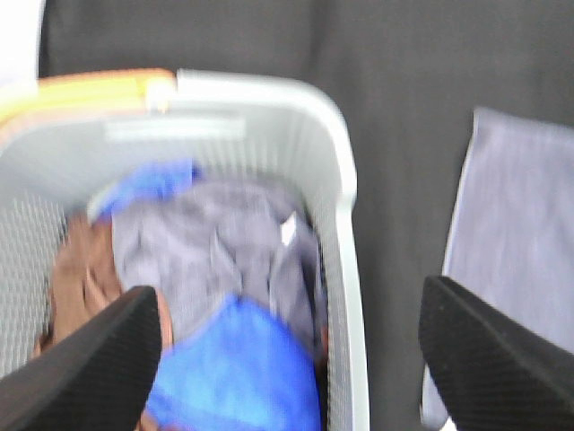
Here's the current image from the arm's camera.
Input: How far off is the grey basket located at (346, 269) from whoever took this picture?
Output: Estimated at 31.4 centimeters.
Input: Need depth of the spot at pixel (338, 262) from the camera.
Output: That's 32.5 centimeters.
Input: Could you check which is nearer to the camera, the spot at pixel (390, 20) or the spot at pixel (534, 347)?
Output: The nearer one is the spot at pixel (534, 347).
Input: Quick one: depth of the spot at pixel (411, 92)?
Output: Looks like 53.0 centimeters.
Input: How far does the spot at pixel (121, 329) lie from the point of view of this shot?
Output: 9.5 centimeters, roughly.
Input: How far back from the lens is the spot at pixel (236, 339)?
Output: 39.0 centimeters or so.
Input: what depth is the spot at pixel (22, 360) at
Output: 36.1 centimeters, roughly.
